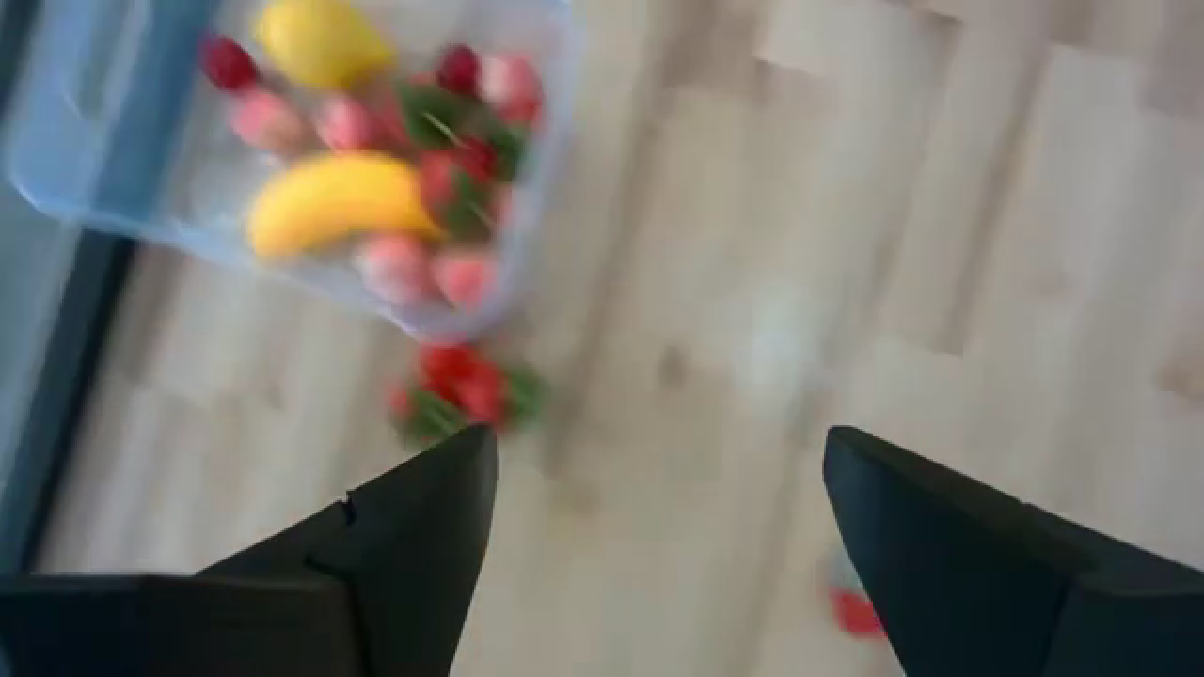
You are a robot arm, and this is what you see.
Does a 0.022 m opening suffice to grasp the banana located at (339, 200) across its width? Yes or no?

no

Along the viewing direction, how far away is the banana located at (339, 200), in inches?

10.5 in

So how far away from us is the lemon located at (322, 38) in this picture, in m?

0.264 m

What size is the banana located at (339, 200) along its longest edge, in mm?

79 mm

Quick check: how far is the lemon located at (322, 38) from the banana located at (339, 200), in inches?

2.8 in

